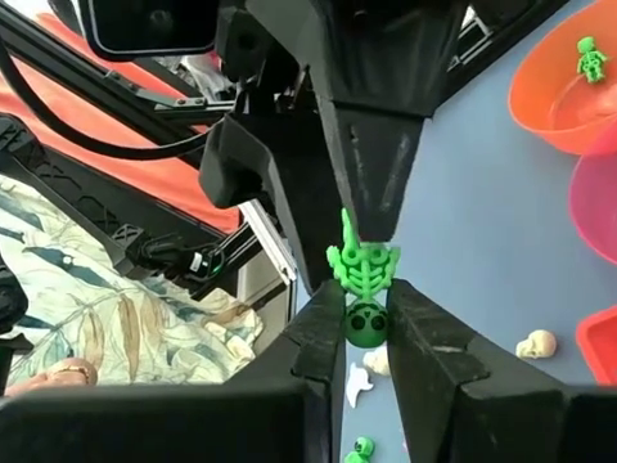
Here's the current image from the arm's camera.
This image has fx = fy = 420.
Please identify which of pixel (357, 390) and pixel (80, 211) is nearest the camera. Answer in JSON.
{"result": "pixel (357, 390)"}

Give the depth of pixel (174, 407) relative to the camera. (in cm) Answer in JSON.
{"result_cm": 3.5}

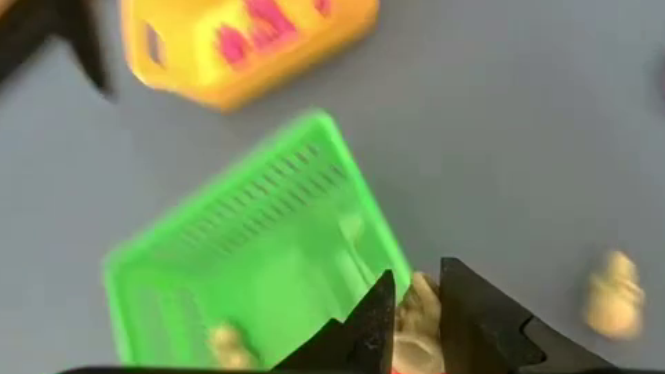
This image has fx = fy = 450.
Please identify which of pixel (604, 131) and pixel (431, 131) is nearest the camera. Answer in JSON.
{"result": "pixel (604, 131)"}

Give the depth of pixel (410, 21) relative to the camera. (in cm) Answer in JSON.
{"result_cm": 26.8}

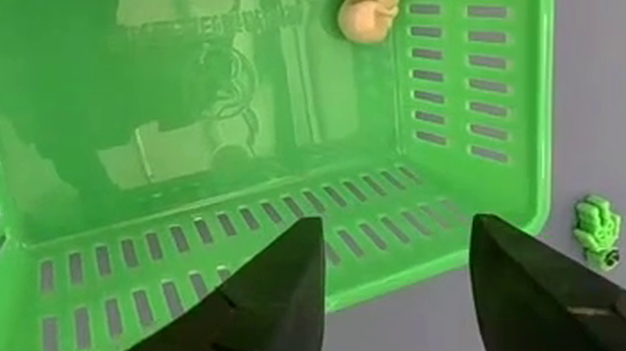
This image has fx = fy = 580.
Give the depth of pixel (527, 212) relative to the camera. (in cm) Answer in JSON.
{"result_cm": 16.4}

